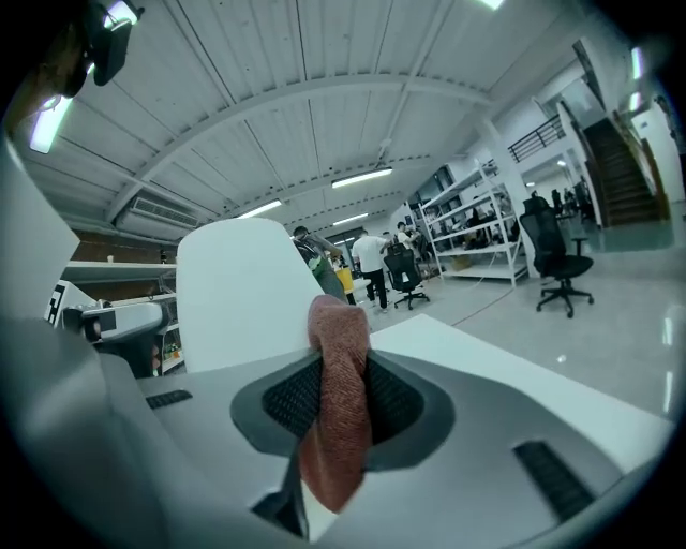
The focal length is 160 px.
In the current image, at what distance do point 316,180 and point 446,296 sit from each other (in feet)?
10.993

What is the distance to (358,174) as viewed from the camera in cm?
272.0

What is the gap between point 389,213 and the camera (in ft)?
17.435

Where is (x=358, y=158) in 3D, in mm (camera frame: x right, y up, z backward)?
(268, 2120, -2702)

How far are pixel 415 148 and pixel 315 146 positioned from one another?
2.084 m

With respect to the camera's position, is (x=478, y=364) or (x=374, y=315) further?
(x=374, y=315)

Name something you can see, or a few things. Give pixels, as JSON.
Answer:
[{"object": "shade", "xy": [232, 288]}, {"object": "cloth", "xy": [341, 407]}]

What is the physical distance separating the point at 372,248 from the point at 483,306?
80.83 inches

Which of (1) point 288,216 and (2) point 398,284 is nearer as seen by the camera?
(2) point 398,284

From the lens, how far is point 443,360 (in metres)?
0.342

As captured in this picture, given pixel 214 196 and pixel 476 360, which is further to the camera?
pixel 214 196

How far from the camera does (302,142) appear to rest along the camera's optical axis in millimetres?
1932

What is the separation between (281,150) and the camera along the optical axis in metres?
1.949

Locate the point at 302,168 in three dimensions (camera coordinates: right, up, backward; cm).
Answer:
(-73.8, 180.2, -256.1)

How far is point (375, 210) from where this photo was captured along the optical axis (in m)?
4.965

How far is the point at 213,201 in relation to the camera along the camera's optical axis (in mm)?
2379

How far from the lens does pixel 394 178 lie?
3810 millimetres

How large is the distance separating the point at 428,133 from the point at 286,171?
2.673 meters
